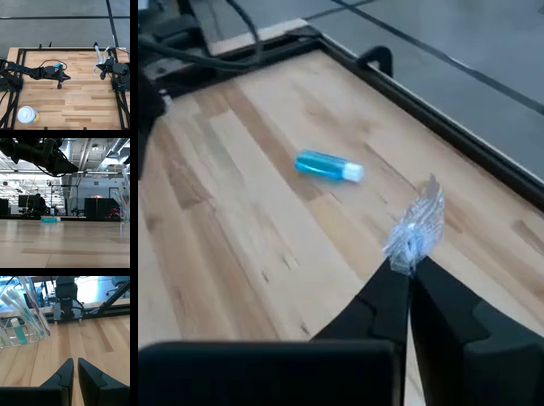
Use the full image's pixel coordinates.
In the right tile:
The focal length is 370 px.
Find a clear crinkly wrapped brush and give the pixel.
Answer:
[415,230]

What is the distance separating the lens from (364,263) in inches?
15.70

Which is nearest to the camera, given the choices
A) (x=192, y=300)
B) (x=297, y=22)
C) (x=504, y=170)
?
(x=192, y=300)

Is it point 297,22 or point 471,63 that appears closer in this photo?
point 297,22

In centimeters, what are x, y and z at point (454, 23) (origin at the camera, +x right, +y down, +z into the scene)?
(93.5, -148.3, 294.6)

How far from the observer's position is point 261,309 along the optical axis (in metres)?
0.375

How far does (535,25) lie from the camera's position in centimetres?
277.5

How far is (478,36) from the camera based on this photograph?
8.964ft

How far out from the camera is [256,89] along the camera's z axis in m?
0.678

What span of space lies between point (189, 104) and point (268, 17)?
298.9 cm

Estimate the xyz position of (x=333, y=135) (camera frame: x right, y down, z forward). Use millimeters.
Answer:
(-10, -101, 560)

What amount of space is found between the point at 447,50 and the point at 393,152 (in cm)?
246.6

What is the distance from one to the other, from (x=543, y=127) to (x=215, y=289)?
2016 millimetres

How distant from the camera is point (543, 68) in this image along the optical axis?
2.338 metres

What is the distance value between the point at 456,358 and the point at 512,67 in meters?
2.759

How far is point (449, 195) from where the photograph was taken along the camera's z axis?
0.453 m

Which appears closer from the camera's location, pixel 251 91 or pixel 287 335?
pixel 287 335

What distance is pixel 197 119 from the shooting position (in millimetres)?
628
